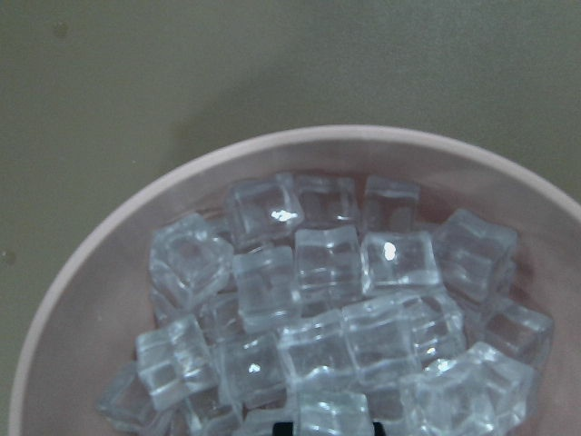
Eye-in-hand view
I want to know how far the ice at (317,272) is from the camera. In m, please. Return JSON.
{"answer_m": 0.158}
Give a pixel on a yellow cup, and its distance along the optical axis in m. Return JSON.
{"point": null, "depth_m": null}
